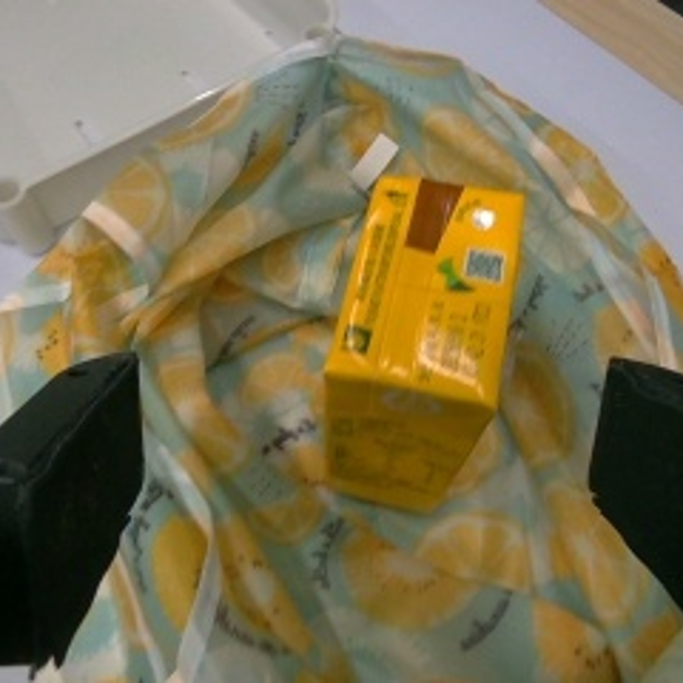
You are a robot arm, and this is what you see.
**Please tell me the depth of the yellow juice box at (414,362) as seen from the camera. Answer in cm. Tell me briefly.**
14.2 cm.

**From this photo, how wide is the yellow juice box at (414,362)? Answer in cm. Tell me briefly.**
I'd estimate 3.9 cm.

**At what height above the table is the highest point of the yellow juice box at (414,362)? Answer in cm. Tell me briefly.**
Its top is 10.8 cm up.

